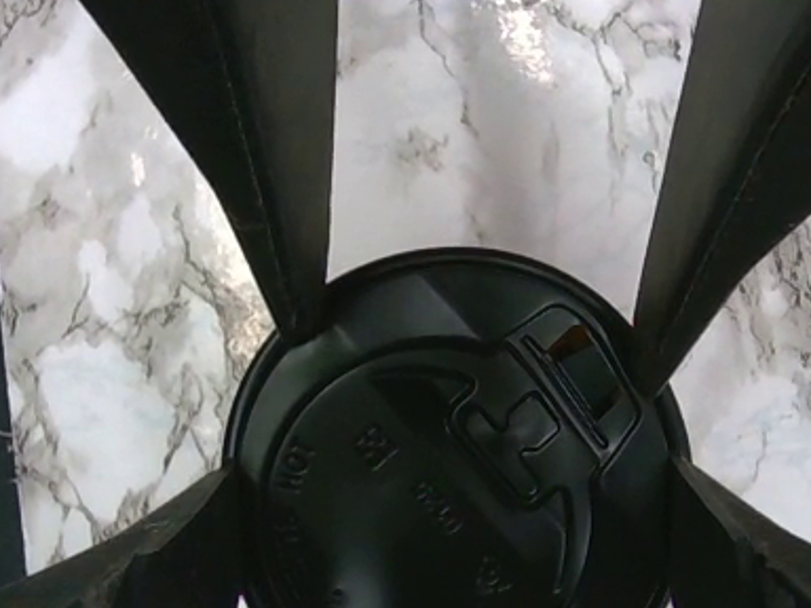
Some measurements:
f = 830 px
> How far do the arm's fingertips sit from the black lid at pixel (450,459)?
About 0.3 inches.
